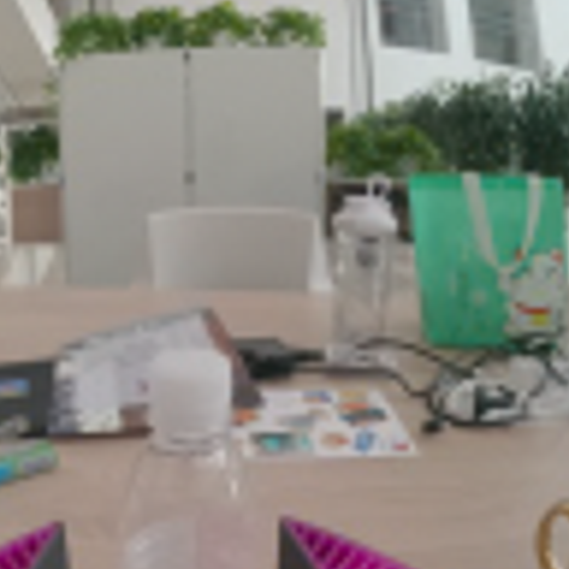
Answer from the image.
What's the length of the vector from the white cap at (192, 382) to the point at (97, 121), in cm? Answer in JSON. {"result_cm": 296.9}
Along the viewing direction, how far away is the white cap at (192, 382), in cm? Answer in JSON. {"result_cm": 16.9}
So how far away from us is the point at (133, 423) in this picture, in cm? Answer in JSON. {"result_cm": 46.5}
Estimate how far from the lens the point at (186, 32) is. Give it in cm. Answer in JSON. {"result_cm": 282.0}
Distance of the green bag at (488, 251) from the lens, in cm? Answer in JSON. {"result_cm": 70.2}
